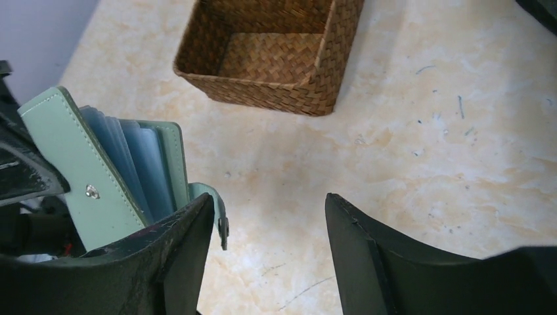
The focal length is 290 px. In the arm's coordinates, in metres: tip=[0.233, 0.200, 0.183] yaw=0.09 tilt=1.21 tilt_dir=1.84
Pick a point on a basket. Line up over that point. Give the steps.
Basket: pixel (263, 89)
Going straight down, the gripper lands at: (340, 223)
Error right in the picture ≈ -0.057 m
Error up in the picture ≈ 0.134 m
Picture right, in the arm's axes = (cos(yaw), sin(yaw)) = (cos(0.09), sin(0.09)) = (0.996, 0.090)
Picture up, in the arm's axes = (-sin(yaw), cos(yaw)) = (-0.090, 0.996)
Move = error right × picture right + error up × picture up = -0.057 × (0.996, 0.090) + 0.134 × (-0.090, 0.996) = (-0.069, 0.128) m
Target = tip + move = (0.233, 0.200) + (-0.069, 0.128) = (0.164, 0.328) m
Length of the move = √((-0.069)² + 0.128²) = 0.145 m
Lined up to begin with (within 0.02 m)? 0.145 ≥ 0.02, so no
